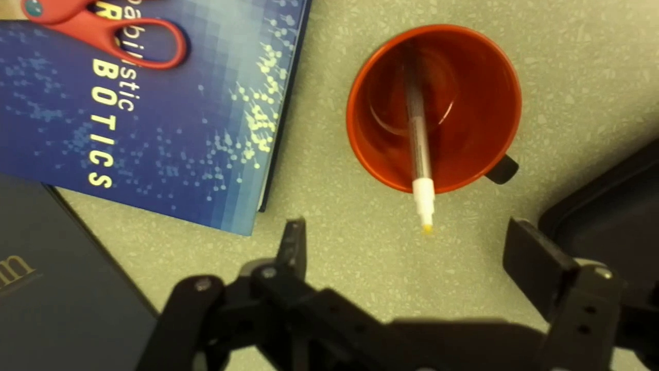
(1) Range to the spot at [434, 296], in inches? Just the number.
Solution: 13.5
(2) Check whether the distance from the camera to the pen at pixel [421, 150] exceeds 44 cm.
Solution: no
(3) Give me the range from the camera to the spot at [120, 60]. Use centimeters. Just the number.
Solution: 24.4
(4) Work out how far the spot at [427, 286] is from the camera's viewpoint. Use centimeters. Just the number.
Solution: 34.1
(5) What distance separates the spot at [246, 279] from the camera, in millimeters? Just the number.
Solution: 120
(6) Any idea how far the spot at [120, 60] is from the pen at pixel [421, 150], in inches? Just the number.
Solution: 7.8
